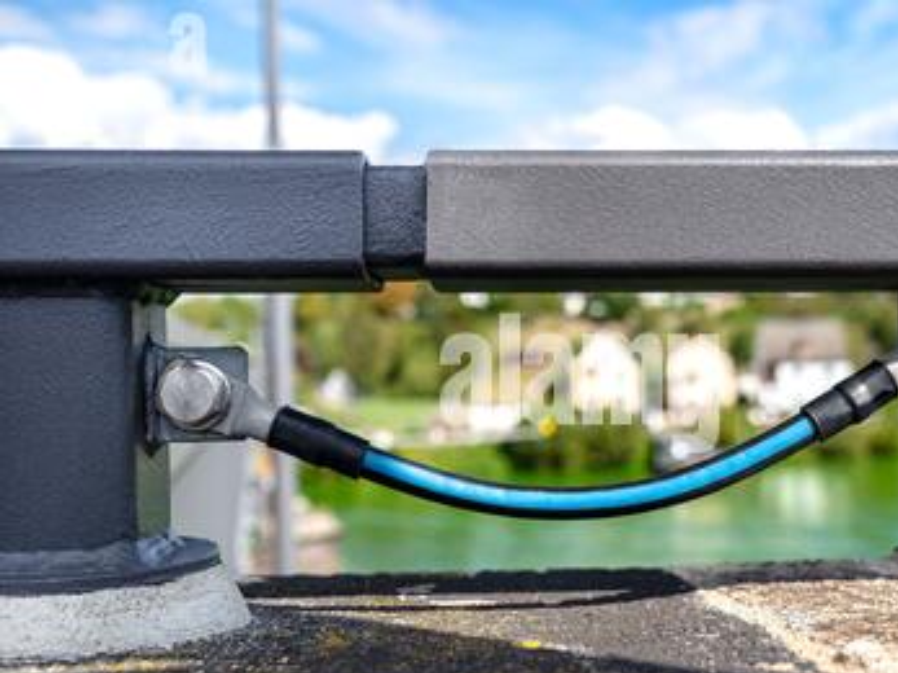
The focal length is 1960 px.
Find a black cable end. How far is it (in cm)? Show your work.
Location: (317, 441)
Edges: (273, 423), (361, 459)
Span in pixels = sqrt((361 - 273)^2 + (459 - 423)^2) = 95 px
Actual span ≈ 2.9 cm
Depth = focal length * actual span / span in pixels = 1960 * 2.9 / 95 = 59.8 cm
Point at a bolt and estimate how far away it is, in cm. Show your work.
Location: (192, 394)
Edges: (161, 374), (226, 412)
Span in pixels = sqrt((226 - 161)^2 + (412 - 374)^2) = 75 px
Actual span ≈ 2.3 cm
Depth = focal length * actual span / span in pixels = 1960 * 2.3 / 75 = 60.1 cm
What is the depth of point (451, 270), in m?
0.595
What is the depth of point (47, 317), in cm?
59.7
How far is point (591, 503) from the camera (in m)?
0.597
